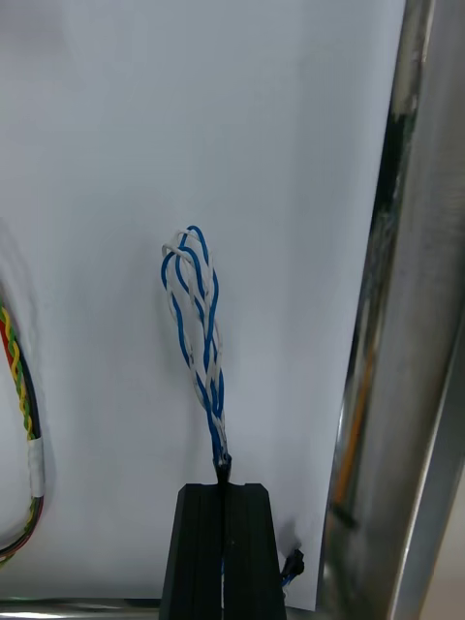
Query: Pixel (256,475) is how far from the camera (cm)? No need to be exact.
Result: Somewhere near 14 centimeters.
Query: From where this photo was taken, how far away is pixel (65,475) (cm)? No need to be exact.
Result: The depth is 14 centimeters.
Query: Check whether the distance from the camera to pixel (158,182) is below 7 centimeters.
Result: no
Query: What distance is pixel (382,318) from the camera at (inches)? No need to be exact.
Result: 5 inches or so.
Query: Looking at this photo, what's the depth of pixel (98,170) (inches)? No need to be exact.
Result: Pixel (98,170) sits about 4 inches away.
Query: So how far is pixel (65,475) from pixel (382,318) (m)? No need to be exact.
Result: My estimate is 0.12 meters.
